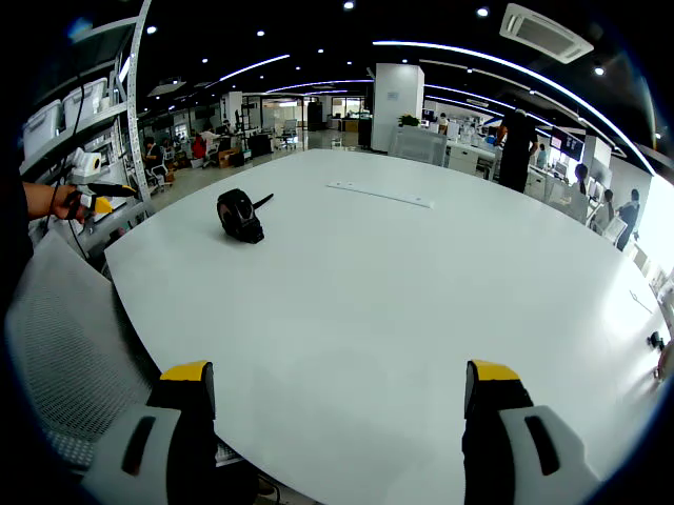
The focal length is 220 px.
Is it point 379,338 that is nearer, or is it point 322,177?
point 379,338

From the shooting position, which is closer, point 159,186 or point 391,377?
point 391,377

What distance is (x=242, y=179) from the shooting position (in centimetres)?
71.6

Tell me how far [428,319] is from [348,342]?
0.10m

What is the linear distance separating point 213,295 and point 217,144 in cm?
514.3

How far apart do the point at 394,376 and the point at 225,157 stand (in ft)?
16.18

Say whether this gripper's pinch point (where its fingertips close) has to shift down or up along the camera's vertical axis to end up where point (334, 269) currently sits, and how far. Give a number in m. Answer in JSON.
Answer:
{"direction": "up", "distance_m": 0.049}

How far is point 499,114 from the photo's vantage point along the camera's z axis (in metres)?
4.14

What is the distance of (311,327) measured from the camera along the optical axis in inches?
9.52

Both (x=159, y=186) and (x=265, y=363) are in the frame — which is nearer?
(x=265, y=363)

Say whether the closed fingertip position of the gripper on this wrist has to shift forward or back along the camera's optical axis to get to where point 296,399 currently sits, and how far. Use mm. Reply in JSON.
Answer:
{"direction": "forward", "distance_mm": 48}

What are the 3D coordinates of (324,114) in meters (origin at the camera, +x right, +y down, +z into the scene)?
(-0.452, -4.248, 5.434)

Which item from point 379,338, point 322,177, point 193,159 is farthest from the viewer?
point 193,159

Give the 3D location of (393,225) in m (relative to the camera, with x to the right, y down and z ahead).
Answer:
(0.106, -0.071, 0.436)

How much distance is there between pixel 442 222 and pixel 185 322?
51.5 cm

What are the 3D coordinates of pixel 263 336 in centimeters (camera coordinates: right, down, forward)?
(-8.5, 8.4, 22.8)

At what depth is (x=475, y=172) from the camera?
8.332ft

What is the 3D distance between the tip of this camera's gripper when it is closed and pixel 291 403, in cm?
9.5

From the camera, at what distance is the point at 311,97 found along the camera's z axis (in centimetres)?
522.3

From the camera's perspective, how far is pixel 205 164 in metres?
4.01

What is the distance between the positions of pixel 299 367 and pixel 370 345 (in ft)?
0.25

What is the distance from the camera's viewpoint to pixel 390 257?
351 millimetres

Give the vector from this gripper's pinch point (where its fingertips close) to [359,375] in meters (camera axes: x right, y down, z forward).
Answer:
(0.015, 0.049, 0.071)

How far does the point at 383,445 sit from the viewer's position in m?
0.14

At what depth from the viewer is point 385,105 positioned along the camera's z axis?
173.76 inches

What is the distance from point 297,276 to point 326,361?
13.7 cm

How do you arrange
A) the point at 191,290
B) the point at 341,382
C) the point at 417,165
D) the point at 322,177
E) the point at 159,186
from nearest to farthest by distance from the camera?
1. the point at 341,382
2. the point at 191,290
3. the point at 322,177
4. the point at 417,165
5. the point at 159,186
